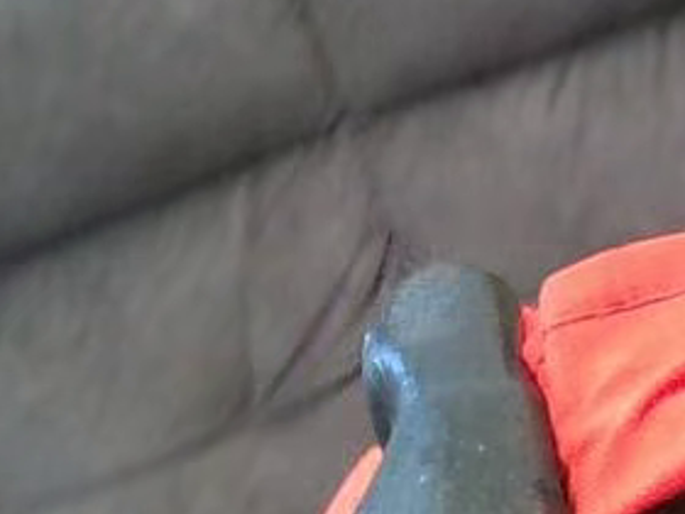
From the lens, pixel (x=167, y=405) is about 783 mm away.
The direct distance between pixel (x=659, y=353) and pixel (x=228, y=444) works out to 735 mm.
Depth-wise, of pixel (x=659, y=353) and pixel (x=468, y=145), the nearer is pixel (x=659, y=353).
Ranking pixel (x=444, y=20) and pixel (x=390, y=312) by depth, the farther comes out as pixel (x=444, y=20).
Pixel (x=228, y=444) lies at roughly 783 mm from the camera.
